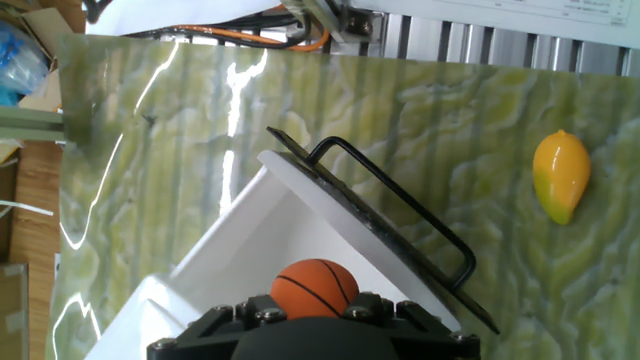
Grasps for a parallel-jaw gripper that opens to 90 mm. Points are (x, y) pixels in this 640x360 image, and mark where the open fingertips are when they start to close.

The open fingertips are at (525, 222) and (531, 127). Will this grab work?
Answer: No

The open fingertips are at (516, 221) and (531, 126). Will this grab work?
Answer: No

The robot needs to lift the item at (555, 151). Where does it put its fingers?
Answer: [[517, 177], [596, 177]]

